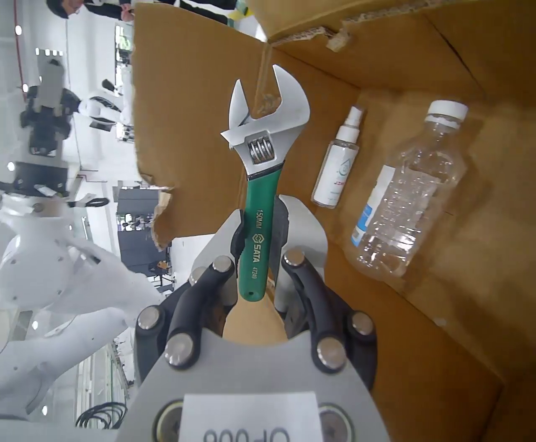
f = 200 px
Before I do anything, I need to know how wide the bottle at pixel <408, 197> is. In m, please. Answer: Probably around 0.066m.
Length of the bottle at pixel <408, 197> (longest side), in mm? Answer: Around 181mm long.
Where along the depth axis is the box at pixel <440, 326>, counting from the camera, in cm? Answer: 19.7cm, roughly.
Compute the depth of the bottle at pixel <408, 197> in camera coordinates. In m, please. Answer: Roughly 0.184m.
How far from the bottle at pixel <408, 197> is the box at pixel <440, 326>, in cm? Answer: The distance is about 14.5cm.
